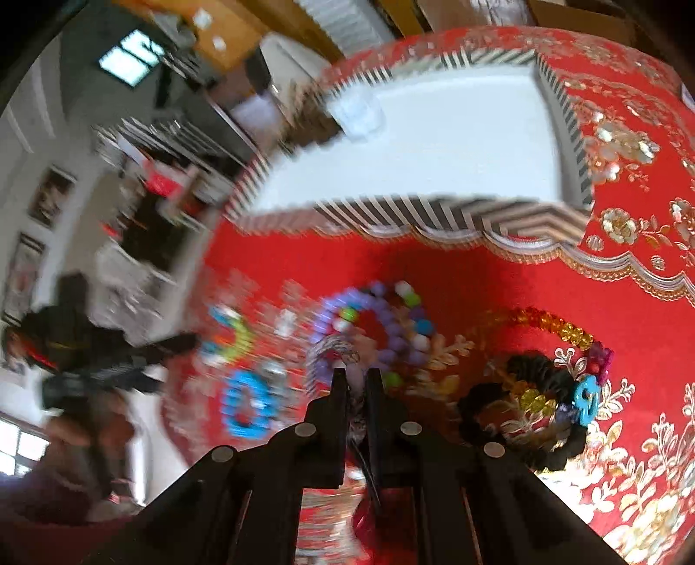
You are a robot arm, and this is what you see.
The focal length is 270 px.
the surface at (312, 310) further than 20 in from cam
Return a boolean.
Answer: False
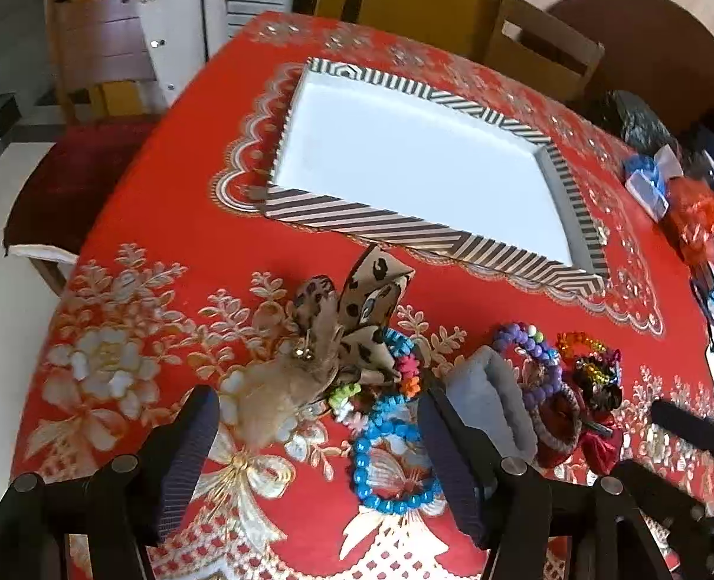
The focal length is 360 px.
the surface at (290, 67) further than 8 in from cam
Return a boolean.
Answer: True
